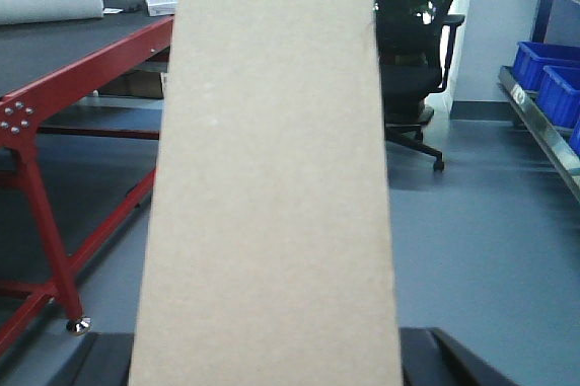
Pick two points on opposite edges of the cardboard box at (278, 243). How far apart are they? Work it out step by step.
Actual size ≈ 4.3 cm
Endpoints: (147, 243), (390, 243)
Size in pixels = 390 - 147 = 243 px
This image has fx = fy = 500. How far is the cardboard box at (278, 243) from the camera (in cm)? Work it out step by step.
Depth = focal length * actual size / size in pixels = 500 * 4.3 / 243 = 8.8 cm
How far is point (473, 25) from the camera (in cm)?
266.4
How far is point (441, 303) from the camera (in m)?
1.670
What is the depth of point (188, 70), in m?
0.100
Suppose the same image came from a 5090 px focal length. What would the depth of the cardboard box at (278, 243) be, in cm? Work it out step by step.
Depth = focal length * actual size / size in pixels = 5090 * 4.3 / 243 = 90.1 cm
